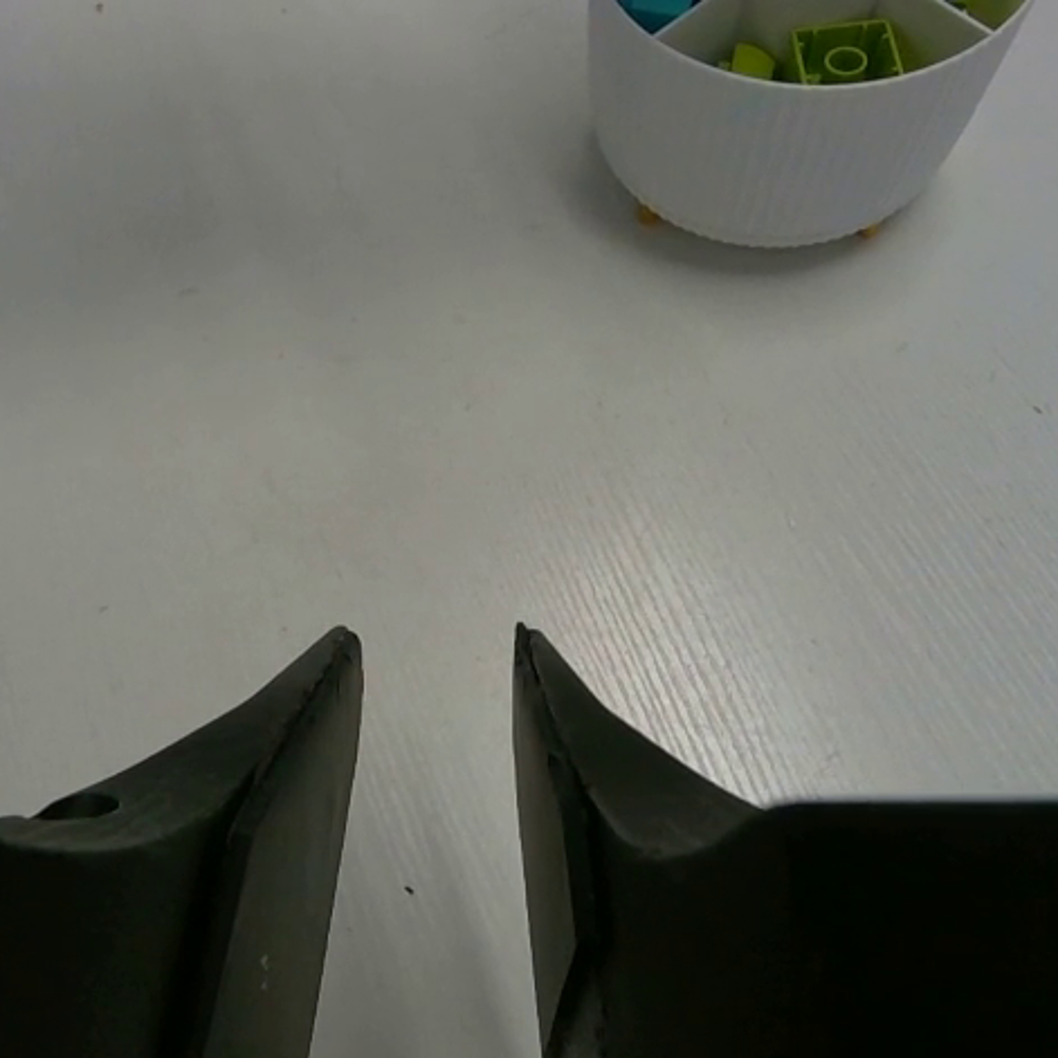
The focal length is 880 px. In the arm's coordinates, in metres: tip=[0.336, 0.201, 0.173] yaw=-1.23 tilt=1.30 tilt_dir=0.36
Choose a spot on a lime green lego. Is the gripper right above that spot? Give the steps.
Lime green lego: at (838, 55)
Where the gripper would land: (489, 788)
Offset right in the picture ≈ 0.123 m
Offset up in the picture ≈ 0.223 m
Picture right, in the arm's axes = (cos(yaw), sin(yaw)) = (cos(-1.23), sin(-1.23)) = (0.334, -0.942)
Picture up, in the arm's axes = (-sin(yaw), cos(yaw)) = (0.942, 0.334)
Move = offset right × picture right + offset up × picture up = 0.123 × (0.334, -0.942) + 0.223 × (0.942, 0.334) = (0.251, -0.041) m
Goal = tip + move = (0.336, 0.201) + (0.251, -0.041) = (0.587, 0.160) m
Distance to move = √(0.251² + (-0.041)²) = 0.254 m
Lined up (within 0.02 m)? 0.254 ≥ 0.02, so no
